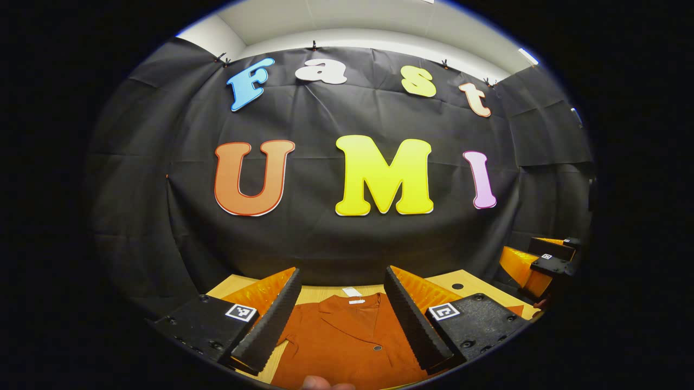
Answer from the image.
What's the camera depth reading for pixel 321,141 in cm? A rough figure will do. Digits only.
56
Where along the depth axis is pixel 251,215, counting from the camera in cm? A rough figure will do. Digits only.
53
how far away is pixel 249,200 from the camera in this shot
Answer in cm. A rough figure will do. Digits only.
53
